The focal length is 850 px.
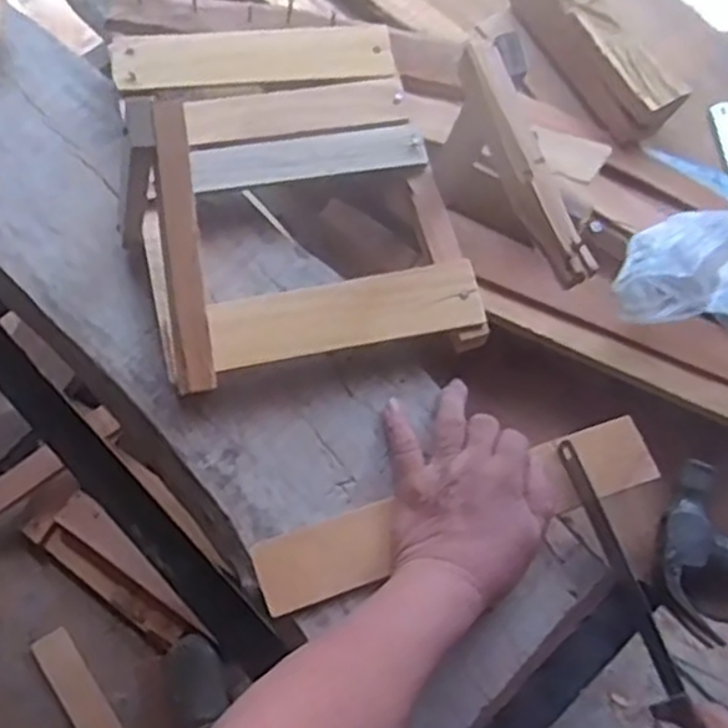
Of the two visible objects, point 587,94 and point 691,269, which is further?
point 587,94

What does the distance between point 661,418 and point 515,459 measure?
148mm

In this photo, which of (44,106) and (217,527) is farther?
(44,106)

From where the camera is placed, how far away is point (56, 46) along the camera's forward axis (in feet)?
2.187

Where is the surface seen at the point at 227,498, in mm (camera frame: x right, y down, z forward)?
(-86, 85, 536)

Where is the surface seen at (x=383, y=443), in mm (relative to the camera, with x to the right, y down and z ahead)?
(13, 52, 556)

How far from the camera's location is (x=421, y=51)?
0.703m

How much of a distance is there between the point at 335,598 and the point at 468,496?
0.102m

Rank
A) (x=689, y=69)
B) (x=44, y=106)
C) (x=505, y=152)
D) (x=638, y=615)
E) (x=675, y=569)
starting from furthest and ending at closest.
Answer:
(x=689, y=69) → (x=44, y=106) → (x=675, y=569) → (x=638, y=615) → (x=505, y=152)

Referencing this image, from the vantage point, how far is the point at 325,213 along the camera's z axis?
2.132 feet

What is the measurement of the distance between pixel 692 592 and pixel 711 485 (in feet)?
0.251

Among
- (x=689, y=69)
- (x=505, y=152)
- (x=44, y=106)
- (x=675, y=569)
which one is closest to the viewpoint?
(x=505, y=152)

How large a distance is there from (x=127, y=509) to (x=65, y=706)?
0.736m

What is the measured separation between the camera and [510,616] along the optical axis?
51.8cm

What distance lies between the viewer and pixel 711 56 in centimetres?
76.3

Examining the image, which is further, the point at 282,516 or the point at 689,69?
the point at 689,69

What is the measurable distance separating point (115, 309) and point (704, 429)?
423mm

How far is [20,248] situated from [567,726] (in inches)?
39.96

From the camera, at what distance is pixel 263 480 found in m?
0.543

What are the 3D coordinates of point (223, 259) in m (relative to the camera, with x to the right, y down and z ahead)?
(-0.098, -0.073, 0.600)

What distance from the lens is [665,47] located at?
779 mm

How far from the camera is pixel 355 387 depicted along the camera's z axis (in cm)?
57.4

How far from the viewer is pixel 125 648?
122.0 cm
